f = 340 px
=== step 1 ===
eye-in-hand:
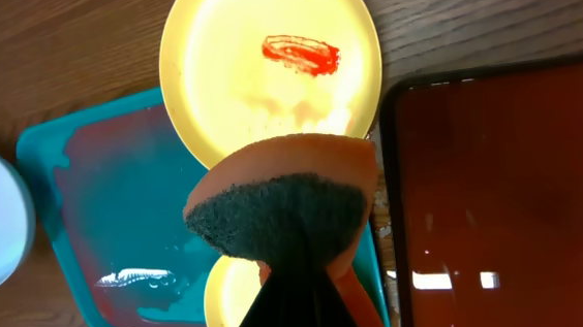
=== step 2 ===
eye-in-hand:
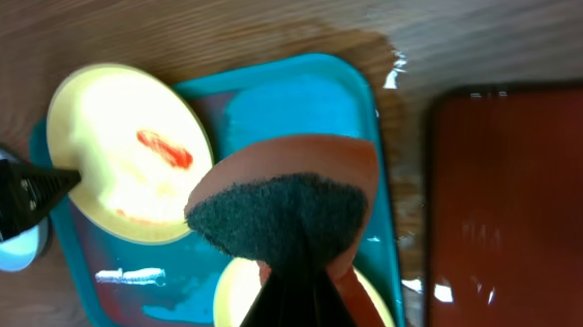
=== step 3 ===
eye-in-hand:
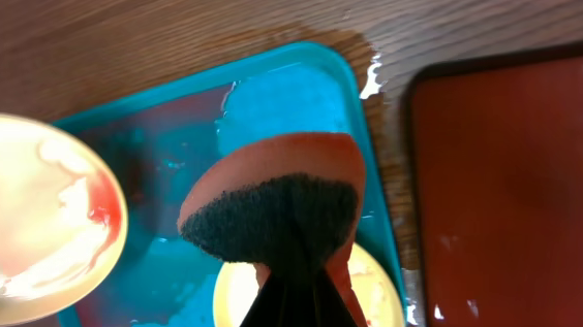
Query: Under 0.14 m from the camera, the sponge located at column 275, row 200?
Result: yes
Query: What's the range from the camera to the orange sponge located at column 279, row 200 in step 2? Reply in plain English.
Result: The depth of the orange sponge located at column 279, row 200 in step 2 is 0.083 m.
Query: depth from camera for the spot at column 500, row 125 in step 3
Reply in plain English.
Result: The spot at column 500, row 125 in step 3 lies at roughly 0.274 m from the camera.
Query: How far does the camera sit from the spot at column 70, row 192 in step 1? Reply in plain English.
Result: The depth at the spot at column 70, row 192 in step 1 is 0.419 m.
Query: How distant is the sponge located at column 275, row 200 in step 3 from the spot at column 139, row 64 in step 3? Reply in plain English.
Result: Measured in 3D, the distance from the spot at column 139, row 64 in step 3 to the sponge located at column 275, row 200 in step 3 is 0.325 m.
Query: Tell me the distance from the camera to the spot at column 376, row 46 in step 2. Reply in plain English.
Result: Along the camera's viewing axis, the spot at column 376, row 46 in step 2 is 0.261 m out.
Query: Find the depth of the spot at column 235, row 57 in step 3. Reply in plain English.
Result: The spot at column 235, row 57 in step 3 appears at a camera distance of 0.322 m.
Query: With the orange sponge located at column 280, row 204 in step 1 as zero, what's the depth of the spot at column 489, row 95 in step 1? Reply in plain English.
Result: Measured from the camera, the spot at column 489, row 95 in step 1 sits behind the orange sponge located at column 280, row 204 in step 1 by 0.155 m.
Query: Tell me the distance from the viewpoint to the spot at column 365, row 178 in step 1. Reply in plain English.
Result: The spot at column 365, row 178 in step 1 lies at roughly 0.090 m from the camera.
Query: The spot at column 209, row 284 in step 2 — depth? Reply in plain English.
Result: The camera sees the spot at column 209, row 284 in step 2 at a depth of 0.377 m.
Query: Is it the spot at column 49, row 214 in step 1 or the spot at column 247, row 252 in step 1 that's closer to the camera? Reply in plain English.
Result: Between the spot at column 49, row 214 in step 1 and the spot at column 247, row 252 in step 1, the one closer to the camera is the spot at column 247, row 252 in step 1.
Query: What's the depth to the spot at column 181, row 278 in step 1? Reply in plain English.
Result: The estimated depth of the spot at column 181, row 278 in step 1 from the camera is 0.392 m.
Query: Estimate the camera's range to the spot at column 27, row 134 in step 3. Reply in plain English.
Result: The distance between the lens and the spot at column 27, row 134 in step 3 is 0.283 m.
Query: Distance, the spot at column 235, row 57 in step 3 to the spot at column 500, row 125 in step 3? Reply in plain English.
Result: The Euclidean distance from the spot at column 235, row 57 in step 3 to the spot at column 500, row 125 in step 3 measures 0.244 m.
